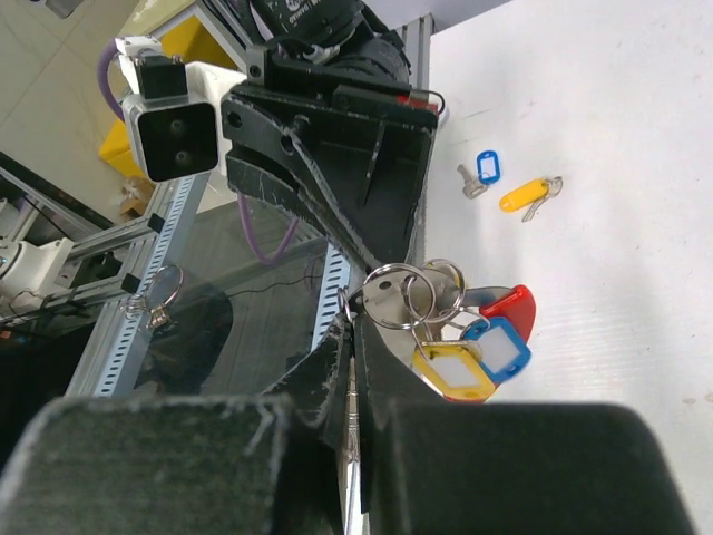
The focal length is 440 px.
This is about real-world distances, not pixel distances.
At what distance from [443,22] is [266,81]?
603mm

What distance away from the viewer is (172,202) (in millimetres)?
802

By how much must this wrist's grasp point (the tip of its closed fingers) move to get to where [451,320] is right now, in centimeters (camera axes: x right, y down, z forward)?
(3.7, 0.1, 1.7)

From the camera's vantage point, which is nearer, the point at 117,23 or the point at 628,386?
the point at 628,386

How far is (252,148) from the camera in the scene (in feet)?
0.71

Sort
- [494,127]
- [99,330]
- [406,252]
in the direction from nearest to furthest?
[406,252], [494,127], [99,330]

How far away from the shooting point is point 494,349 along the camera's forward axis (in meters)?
0.17

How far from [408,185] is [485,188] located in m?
0.29

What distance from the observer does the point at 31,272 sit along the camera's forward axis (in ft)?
2.68

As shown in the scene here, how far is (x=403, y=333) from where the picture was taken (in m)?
0.16

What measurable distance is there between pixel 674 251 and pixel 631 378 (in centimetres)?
10.8

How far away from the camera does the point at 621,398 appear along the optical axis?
0.30 metres

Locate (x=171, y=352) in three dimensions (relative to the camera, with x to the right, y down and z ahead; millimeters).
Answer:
(-257, 113, 593)

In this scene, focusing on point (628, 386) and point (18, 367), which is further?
point (18, 367)

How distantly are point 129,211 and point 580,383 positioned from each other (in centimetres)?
275.0

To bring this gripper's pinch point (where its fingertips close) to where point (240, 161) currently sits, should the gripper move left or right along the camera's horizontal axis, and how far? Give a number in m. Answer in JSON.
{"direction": "left", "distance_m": 0.058}

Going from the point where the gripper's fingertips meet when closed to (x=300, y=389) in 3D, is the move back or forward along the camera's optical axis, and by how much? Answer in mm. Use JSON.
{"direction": "back", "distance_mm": 68}

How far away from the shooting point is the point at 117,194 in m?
2.57

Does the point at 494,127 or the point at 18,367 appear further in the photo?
the point at 18,367

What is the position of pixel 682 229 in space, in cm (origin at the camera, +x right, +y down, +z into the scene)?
(25.4, -3.3, 33.7)

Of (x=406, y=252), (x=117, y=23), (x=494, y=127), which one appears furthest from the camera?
(x=117, y=23)

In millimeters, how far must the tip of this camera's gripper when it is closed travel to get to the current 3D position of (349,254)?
32

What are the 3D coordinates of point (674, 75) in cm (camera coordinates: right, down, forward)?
(30.1, -18.6, 40.9)

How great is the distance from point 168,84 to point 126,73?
28mm

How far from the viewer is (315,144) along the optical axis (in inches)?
8.07

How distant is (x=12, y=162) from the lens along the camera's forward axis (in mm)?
2094

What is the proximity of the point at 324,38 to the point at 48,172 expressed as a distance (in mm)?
2574
